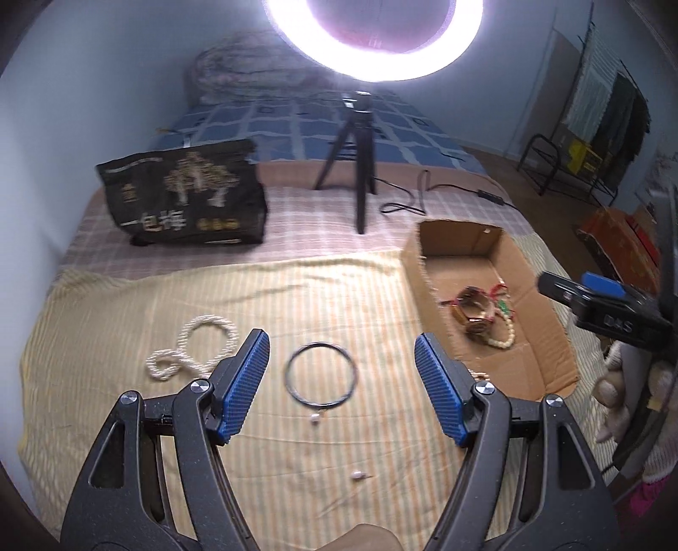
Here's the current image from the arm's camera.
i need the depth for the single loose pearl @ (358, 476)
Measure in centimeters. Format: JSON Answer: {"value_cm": 17.9}
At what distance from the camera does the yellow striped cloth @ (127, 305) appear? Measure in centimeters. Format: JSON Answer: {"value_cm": 24.6}
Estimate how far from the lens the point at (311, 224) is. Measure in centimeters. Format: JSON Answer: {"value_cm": 38.1}
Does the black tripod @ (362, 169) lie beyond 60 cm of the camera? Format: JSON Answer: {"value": false}
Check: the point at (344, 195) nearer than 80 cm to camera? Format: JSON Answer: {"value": true}
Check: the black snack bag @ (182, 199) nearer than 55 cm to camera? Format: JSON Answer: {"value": true}
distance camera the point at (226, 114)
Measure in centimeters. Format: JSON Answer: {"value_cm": 73.1}
